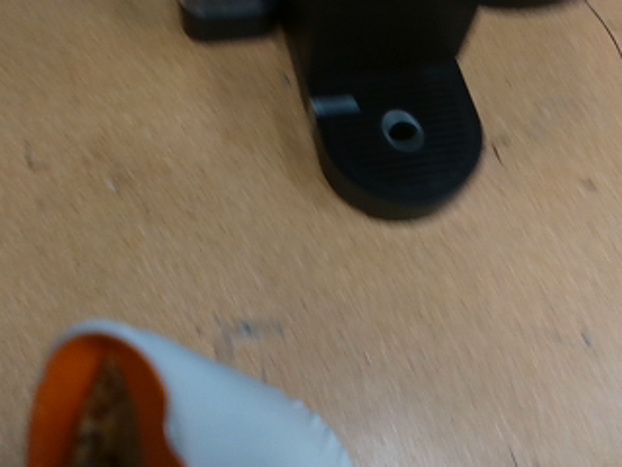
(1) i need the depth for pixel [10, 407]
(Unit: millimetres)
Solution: 343 millimeters
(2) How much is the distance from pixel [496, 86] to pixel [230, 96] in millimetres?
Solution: 213 millimeters
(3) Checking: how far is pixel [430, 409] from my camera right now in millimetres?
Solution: 369 millimeters
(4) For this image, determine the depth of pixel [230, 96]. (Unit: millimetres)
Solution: 449 millimeters
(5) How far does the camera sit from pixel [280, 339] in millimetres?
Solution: 377 millimeters
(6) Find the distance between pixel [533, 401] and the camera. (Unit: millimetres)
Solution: 379 millimeters
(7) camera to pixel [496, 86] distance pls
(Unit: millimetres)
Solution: 483 millimeters
